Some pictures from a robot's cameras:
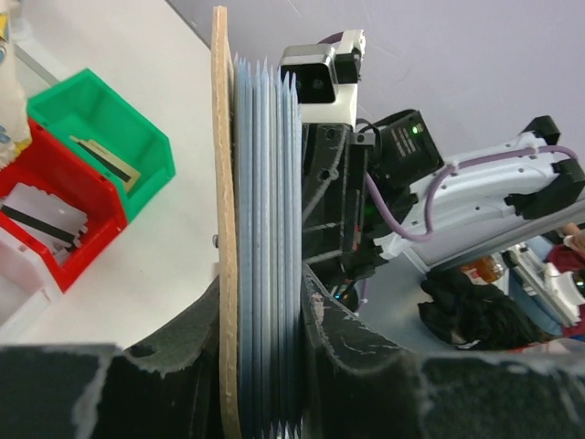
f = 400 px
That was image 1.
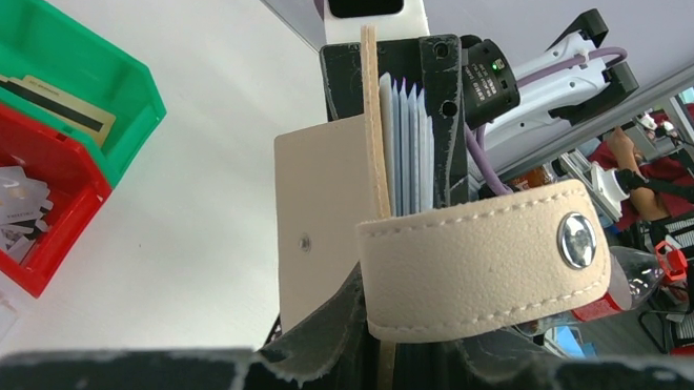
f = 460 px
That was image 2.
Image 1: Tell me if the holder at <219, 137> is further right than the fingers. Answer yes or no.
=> No
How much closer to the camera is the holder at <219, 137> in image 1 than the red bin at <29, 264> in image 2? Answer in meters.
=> 0.275 metres
